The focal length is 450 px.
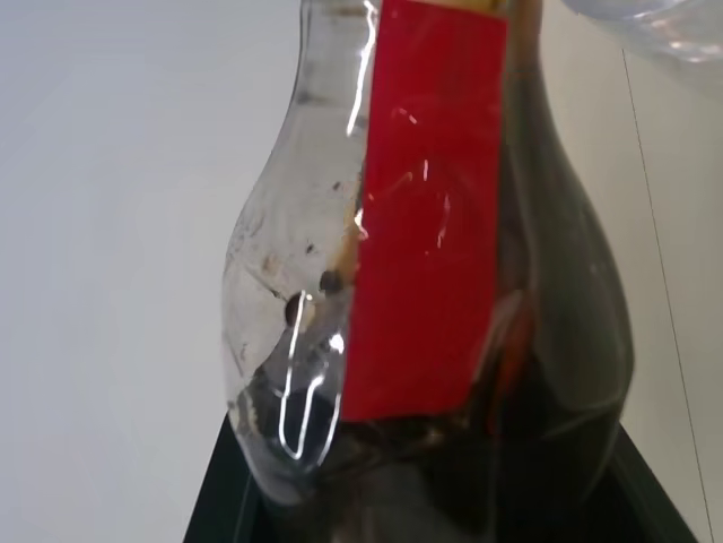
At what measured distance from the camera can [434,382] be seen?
73 millimetres

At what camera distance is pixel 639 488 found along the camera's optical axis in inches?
2.52

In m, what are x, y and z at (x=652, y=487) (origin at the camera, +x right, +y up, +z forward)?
(0.043, -0.032, 0.066)

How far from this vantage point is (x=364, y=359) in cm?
7.4

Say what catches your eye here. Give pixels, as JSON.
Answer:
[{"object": "drink", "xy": [541, 372]}]

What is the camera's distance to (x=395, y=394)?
68 millimetres

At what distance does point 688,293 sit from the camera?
212 millimetres

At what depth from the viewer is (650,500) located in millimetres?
63

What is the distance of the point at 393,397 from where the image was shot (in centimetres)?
6.7

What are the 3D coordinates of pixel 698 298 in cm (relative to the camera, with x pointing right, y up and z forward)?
(15.9, -1.1, 20.8)

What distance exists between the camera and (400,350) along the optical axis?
3.11 inches
